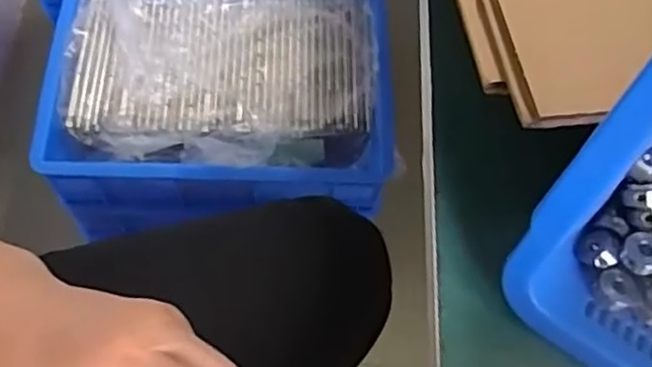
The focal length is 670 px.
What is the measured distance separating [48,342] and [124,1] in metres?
0.660

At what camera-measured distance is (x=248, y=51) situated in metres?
0.817

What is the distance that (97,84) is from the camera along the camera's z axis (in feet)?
2.593

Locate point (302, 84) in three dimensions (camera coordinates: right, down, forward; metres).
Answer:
(-0.029, -0.118, 0.801)

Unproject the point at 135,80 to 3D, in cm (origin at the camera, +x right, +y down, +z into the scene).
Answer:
(-22.5, -12.2, 78.3)

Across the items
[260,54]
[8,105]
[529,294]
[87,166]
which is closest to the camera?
[529,294]

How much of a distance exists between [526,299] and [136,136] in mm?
544

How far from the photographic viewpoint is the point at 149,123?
2.543 ft

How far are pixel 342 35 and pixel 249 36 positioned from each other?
11.9cm

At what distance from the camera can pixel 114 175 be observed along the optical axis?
743 mm

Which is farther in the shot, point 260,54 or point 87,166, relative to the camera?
point 260,54

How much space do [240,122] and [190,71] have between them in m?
0.099

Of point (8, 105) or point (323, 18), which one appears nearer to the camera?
point (323, 18)

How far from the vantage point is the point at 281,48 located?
0.826 m

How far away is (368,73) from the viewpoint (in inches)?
31.23

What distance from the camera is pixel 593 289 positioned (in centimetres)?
35.5

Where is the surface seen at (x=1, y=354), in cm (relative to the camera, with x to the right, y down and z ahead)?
(-12.8, 6.7, 26.0)

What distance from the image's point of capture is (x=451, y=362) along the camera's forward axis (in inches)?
15.47

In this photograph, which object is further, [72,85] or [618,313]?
[72,85]

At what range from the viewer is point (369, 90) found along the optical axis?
799 mm

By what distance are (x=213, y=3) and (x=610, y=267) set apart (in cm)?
62.9

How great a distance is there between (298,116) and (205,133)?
0.367 ft

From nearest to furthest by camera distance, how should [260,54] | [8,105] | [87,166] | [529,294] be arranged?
[529,294] → [87,166] → [260,54] → [8,105]
